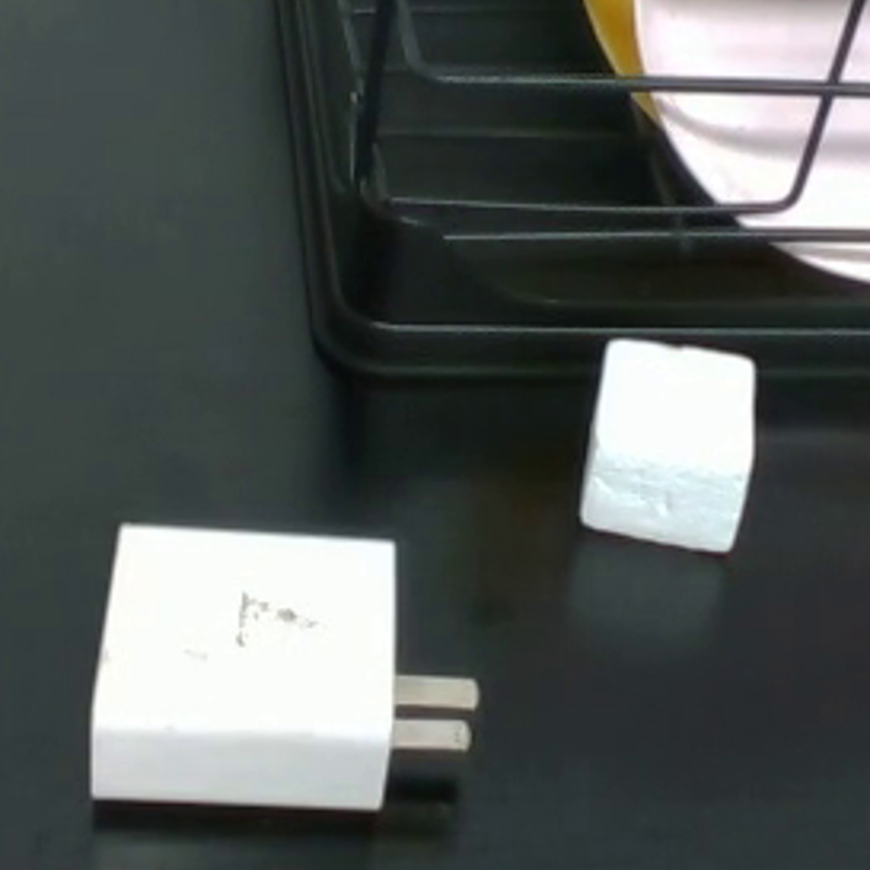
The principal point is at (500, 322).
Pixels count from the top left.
- Tell me the x, y and z of the white charger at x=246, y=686 as seen from the camera, in centimetres, with x right, y down, z forward.
= [-4.5, 6.5, 34.2]
